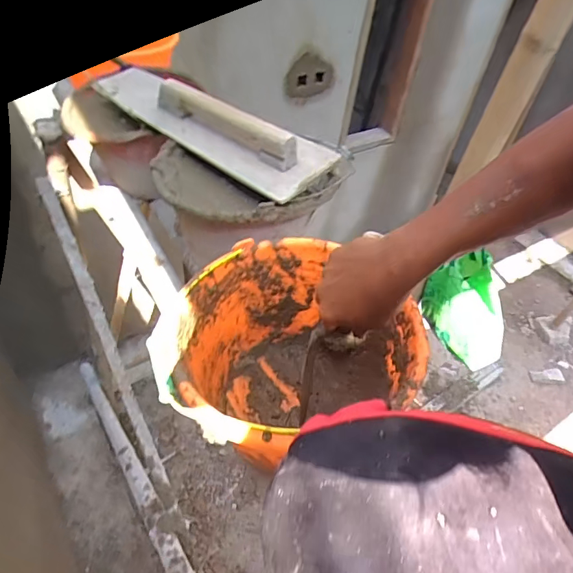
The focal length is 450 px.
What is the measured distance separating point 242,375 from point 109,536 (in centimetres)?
180.5

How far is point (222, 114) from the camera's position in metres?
0.763

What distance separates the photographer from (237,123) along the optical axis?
2.450 ft

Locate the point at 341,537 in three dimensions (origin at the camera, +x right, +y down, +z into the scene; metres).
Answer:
(0.023, 0.104, 0.186)

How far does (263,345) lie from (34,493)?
1.808 m

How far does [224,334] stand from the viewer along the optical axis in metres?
0.657

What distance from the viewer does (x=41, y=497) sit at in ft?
6.481

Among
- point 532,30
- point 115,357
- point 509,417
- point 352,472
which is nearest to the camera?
point 352,472

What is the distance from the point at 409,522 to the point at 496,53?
8.026 ft

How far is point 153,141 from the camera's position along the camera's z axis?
2.822 feet

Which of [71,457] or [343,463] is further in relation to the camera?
[71,457]

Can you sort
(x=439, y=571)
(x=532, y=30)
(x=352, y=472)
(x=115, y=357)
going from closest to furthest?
(x=439, y=571) < (x=352, y=472) < (x=532, y=30) < (x=115, y=357)

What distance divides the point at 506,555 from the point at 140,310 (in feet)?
8.487

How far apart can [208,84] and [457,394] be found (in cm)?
220.7

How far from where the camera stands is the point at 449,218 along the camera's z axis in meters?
0.400

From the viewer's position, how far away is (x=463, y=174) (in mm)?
925

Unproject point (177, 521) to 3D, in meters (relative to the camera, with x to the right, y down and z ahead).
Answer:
(-0.291, 0.626, 1.198)

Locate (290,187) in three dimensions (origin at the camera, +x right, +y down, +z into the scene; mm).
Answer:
(6, -161, 728)

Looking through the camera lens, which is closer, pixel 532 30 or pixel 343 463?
pixel 343 463

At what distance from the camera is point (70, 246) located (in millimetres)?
1338

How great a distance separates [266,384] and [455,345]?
2.144 ft

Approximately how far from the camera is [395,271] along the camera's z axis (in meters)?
0.416

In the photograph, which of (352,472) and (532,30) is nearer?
(352,472)
